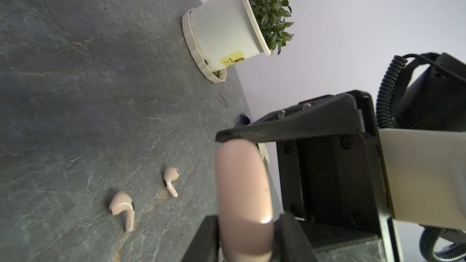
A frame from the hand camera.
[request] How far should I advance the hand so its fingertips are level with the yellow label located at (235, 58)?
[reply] 40.7cm along the approach axis.
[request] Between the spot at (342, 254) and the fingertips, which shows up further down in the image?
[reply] In the image, the spot at (342, 254) appears further down.
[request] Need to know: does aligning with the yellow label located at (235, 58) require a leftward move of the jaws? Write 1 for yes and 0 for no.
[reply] 1
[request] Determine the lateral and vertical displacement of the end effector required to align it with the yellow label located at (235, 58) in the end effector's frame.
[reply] Move the gripper 1.8cm left and 6.3cm down.
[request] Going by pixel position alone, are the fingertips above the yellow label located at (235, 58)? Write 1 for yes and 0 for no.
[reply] 0.
